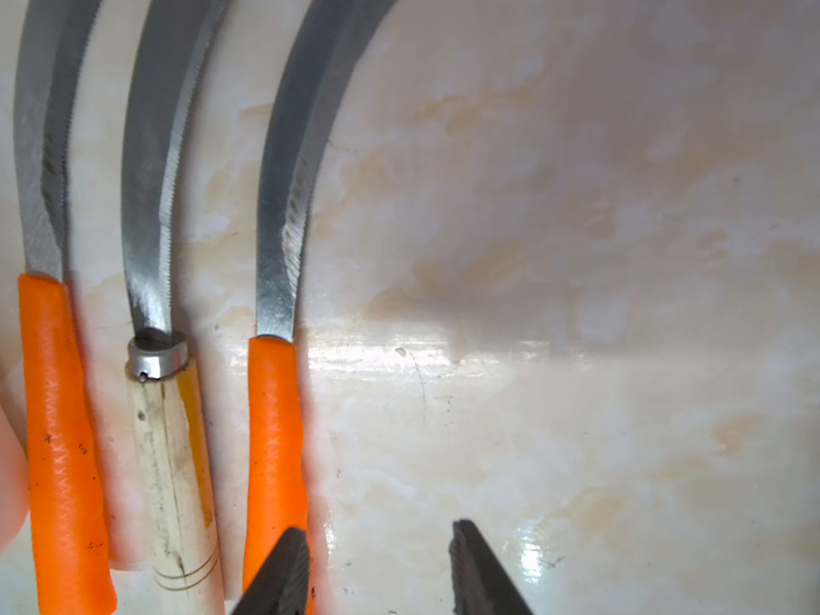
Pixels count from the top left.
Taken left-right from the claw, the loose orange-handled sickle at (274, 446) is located 3.7 cm left.
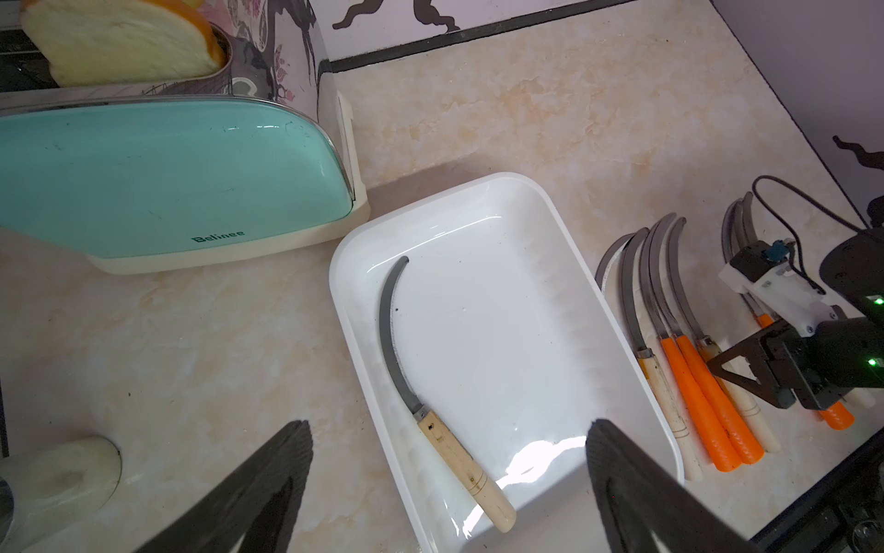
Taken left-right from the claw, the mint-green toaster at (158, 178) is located 19.2 cm left.
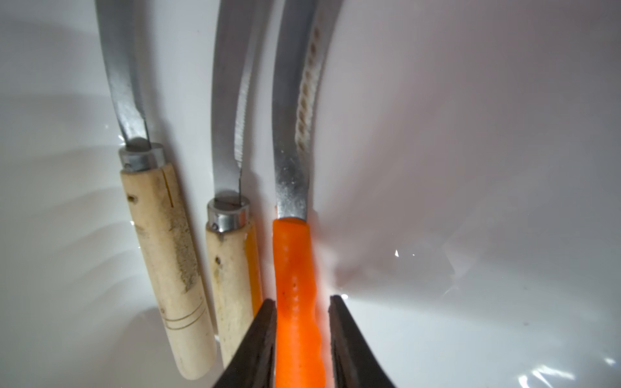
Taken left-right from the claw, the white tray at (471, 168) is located 5.2 cm right.
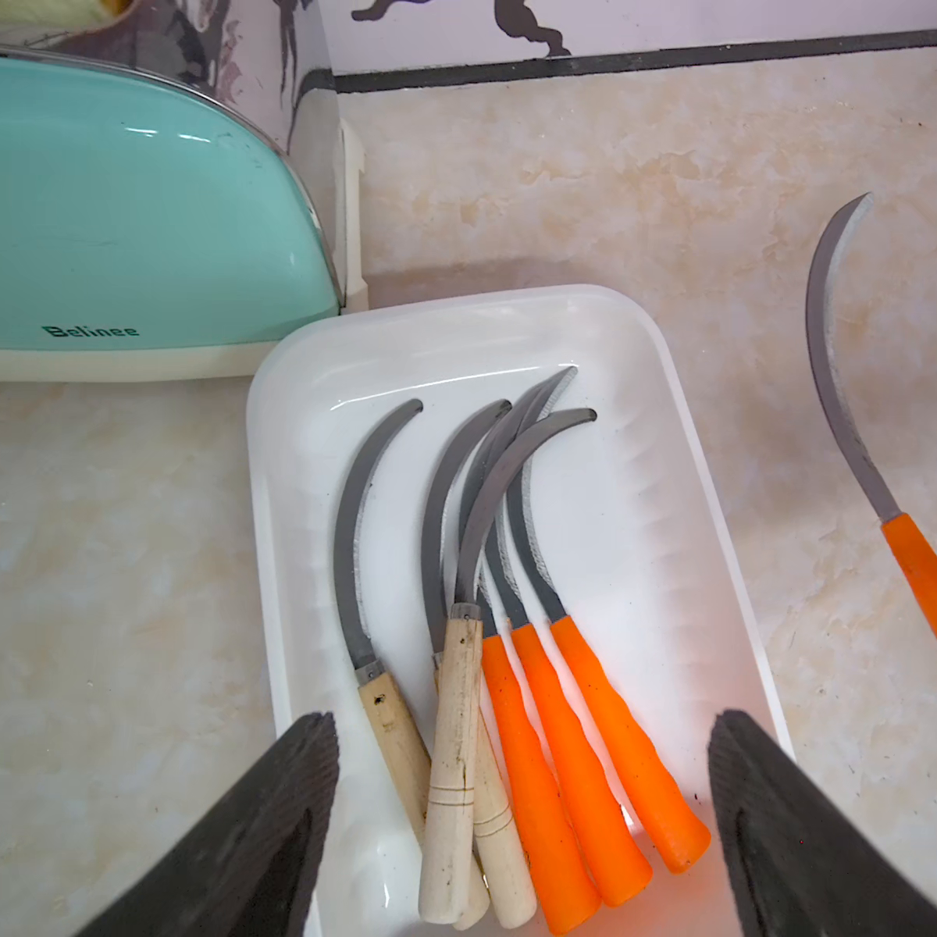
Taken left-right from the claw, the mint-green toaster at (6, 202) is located 19.4 cm left.
